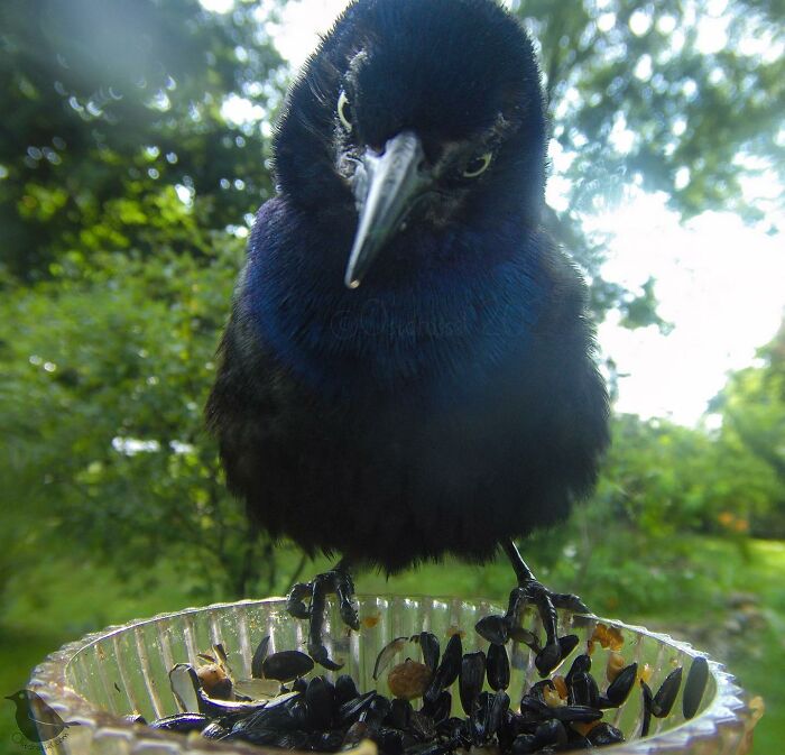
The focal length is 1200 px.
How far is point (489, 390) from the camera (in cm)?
26.5
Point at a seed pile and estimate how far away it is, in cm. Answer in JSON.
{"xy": [430, 718], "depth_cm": 23.1}
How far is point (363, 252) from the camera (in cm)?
23.7
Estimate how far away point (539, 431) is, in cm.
27.9
